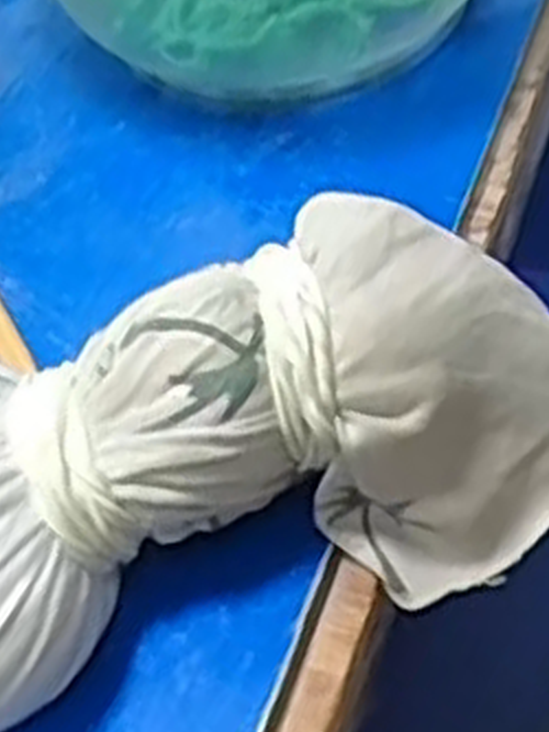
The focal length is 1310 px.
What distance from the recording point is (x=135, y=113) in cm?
29.4

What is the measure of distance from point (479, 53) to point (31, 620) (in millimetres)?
166

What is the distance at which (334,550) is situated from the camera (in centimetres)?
22.3

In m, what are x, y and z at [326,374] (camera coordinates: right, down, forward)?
(0.008, 0.001, 0.198)

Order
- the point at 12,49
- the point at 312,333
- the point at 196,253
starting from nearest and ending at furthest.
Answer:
the point at 312,333
the point at 196,253
the point at 12,49

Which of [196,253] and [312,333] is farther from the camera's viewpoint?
[196,253]

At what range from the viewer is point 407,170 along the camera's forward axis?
0.270 metres

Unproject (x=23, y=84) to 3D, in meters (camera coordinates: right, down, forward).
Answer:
(-0.059, -0.066, 0.305)

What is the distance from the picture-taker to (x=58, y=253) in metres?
0.273

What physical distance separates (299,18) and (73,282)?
72 millimetres

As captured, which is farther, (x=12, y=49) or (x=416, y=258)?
(x=12, y=49)

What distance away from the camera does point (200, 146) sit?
286mm

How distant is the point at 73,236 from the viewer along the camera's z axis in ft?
0.900

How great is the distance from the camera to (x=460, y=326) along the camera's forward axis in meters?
0.205

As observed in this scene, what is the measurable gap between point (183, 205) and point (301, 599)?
0.093 meters

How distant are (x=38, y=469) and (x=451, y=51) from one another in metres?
0.146

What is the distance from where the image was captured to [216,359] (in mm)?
195

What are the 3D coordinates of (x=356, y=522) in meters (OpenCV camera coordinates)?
(0.014, 0.026, 0.224)

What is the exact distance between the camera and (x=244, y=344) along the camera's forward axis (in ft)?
0.647

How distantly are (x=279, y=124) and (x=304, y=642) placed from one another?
0.119 meters

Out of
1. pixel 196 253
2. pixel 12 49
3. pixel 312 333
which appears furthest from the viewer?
pixel 12 49
